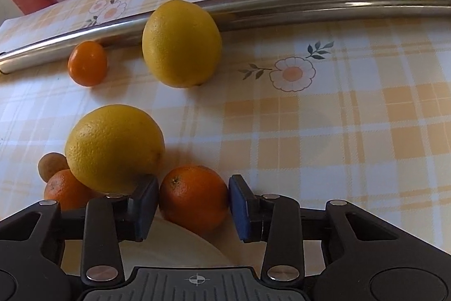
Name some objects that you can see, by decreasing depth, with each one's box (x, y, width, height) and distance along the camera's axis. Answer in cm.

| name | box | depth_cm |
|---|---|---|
| brown nut | [38, 152, 31, 31] | 20.7 |
| white plate | [61, 217, 171, 61] | 12.5 |

